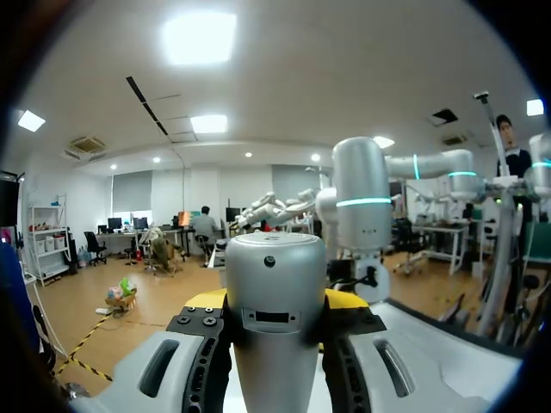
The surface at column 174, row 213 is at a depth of 4.250 meters.
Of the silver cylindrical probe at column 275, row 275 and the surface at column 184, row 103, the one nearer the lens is the silver cylindrical probe at column 275, row 275.
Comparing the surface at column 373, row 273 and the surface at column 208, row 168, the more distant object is the surface at column 208, row 168.
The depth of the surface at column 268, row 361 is 0.067 meters.
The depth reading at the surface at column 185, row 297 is 2.076 meters.
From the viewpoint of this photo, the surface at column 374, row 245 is 0.253 meters away.
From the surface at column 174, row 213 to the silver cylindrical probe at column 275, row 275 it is 5.025 meters.
